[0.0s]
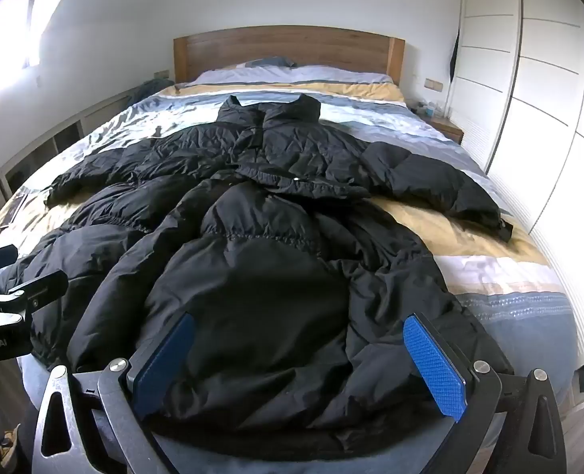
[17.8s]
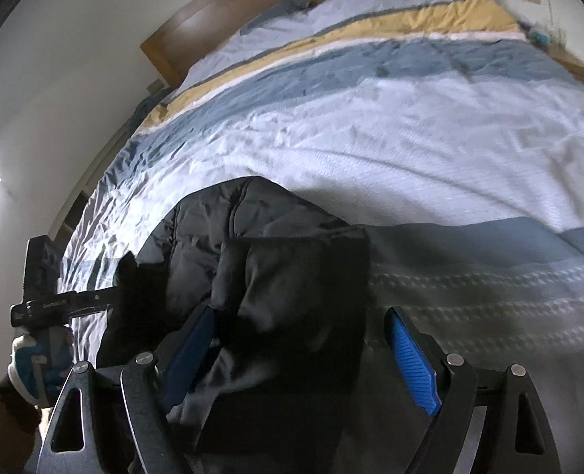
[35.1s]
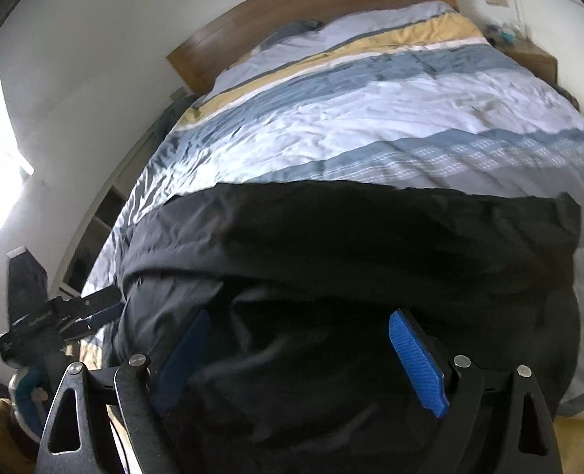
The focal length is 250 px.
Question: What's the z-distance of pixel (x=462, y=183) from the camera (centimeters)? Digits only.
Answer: 29.5

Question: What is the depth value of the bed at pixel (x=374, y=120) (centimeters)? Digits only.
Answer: 47.7

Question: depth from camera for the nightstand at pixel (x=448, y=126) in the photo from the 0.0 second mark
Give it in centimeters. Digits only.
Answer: 144.1

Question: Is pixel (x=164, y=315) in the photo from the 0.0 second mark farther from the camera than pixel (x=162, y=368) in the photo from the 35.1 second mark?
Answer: yes

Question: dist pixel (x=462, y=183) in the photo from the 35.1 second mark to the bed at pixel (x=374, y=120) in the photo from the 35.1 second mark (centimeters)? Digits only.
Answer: 26.2

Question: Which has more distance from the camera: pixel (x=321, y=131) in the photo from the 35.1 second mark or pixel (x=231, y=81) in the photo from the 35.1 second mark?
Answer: pixel (x=231, y=81) in the photo from the 35.1 second mark

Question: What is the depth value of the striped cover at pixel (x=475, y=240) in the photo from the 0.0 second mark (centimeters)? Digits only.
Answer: 35.2

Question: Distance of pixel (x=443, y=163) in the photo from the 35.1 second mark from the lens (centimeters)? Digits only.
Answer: 33.0

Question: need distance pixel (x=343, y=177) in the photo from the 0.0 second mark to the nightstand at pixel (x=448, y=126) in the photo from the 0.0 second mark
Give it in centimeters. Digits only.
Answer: 166.2

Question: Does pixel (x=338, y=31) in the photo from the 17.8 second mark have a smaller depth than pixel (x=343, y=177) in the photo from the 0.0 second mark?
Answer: no

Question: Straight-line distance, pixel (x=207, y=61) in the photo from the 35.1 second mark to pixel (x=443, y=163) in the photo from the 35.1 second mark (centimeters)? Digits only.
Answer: 169.9

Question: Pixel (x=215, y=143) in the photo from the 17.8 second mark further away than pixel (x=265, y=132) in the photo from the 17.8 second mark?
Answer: yes

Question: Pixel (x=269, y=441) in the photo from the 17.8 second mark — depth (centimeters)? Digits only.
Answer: 9.4

